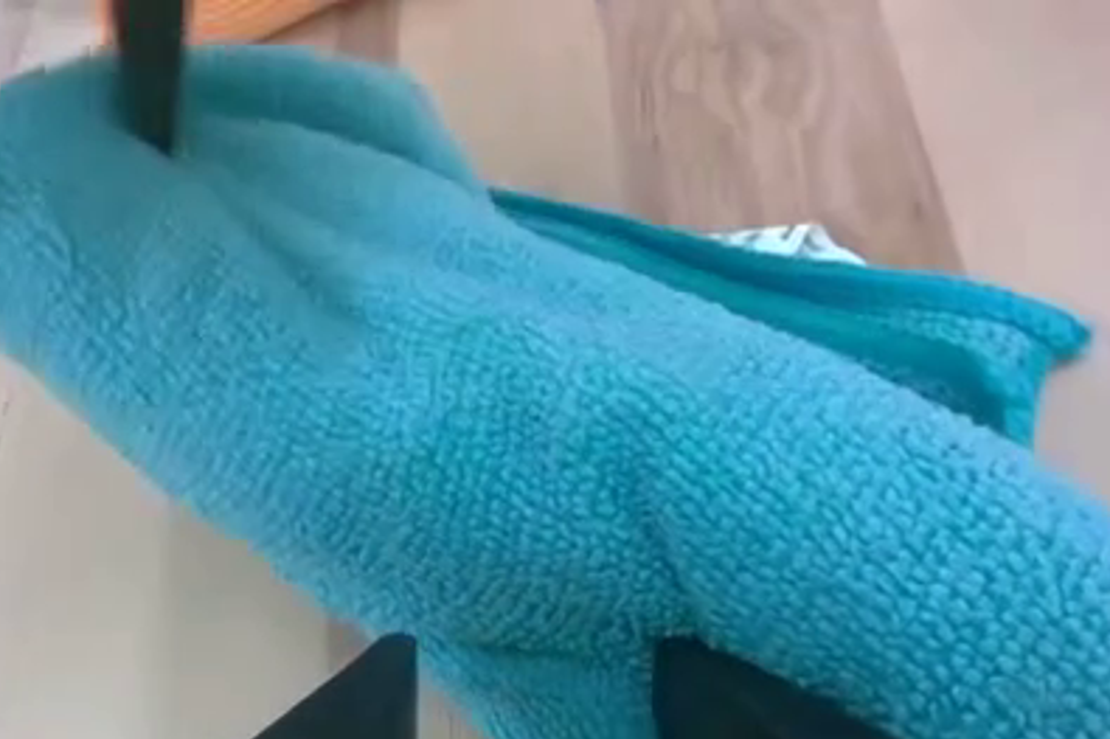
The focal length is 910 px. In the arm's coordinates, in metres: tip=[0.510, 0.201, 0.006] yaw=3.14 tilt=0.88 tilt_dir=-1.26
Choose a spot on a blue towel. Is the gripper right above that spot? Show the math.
Blue towel: pixel (577, 434)
Spot straight below the gripper: (543, 662)
Gap right in the picture ≈ 0.008 m
Gap up in the picture ≈ 0.024 m
Picture right, in the arm's axes = (cos(yaw), sin(yaw)) = (cos(3.14), sin(3.14)) = (-1.000, 0.002)
Picture up, in the arm's axes = (-sin(yaw), cos(yaw)) = (-0.002, -1.000)
Move = gap right × picture right + gap up × picture up = 0.008 × (-1.000, 0.002) + 0.024 × (-0.002, -1.000) = (-0.008, -0.024) m
New position = tip + move = (0.510, 0.201) + (-0.008, -0.024) = (0.502, 0.177) m
Distance to move = √((-0.008)² + (-0.024)²) = 0.025 m
Lined up (within 0.02 m)? 0.025 ≥ 0.02, so no
